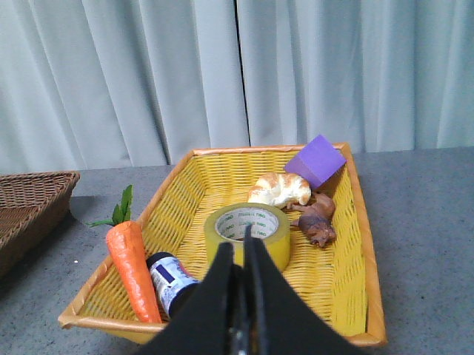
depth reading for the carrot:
40.8 centimetres
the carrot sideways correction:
left by 12.8 centimetres
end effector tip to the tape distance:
37.7 centimetres
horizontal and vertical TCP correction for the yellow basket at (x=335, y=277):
right by 11.0 centimetres, down by 19.3 centimetres
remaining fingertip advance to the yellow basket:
25.2 centimetres
